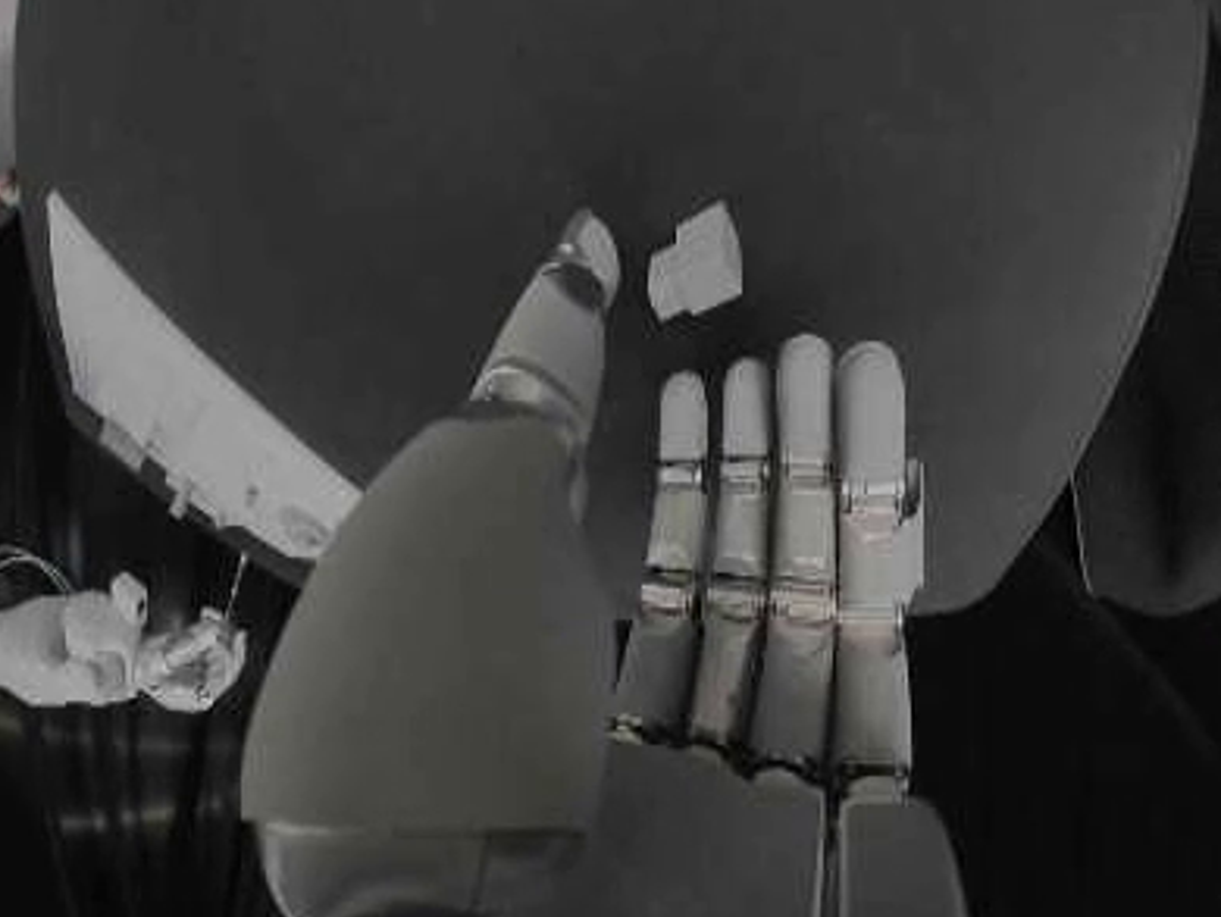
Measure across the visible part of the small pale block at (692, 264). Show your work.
True size: about 2.4 cm
Edge pixels: (677, 229), (710, 307)
Apparent size = sqrt((710 - 677)^2 + (307 - 229)^2) = 85 px
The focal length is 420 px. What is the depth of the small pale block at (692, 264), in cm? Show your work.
Distance from the camera = focal length * true size / apparent size = 420 * 2.4 / 85 = 11.9 cm
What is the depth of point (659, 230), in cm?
12.6
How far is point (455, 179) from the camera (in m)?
0.12
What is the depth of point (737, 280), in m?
0.11
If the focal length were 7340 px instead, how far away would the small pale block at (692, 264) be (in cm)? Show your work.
Distance from the camera = focal length * true size / apparent size = 7340 * 2.4 / 85 = 207.2 cm
